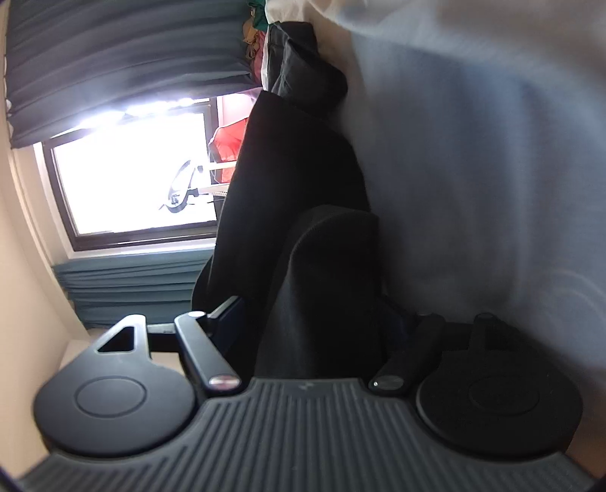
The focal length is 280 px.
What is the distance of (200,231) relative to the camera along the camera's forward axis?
1.954 meters

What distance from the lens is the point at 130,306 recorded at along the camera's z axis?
1939 millimetres

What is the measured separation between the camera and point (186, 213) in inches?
74.52

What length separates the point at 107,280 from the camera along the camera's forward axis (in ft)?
5.815

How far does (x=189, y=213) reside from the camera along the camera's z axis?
189.9 centimetres

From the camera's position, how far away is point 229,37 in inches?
47.22

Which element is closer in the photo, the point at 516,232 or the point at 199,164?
the point at 516,232

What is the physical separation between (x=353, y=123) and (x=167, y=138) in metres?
1.795

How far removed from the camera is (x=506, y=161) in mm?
72

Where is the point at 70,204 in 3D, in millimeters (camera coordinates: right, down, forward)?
(-1905, -244, 1644)

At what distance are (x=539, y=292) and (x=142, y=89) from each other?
1635 millimetres

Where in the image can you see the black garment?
[325,273]

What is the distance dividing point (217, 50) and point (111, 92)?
0.637m

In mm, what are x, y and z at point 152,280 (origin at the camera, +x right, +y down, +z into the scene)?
(-1161, 335, 1849)

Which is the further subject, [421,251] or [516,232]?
[421,251]

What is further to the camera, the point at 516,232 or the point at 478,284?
the point at 478,284

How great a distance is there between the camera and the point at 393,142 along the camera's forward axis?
0.485ft

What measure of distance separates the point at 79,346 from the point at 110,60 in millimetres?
2128
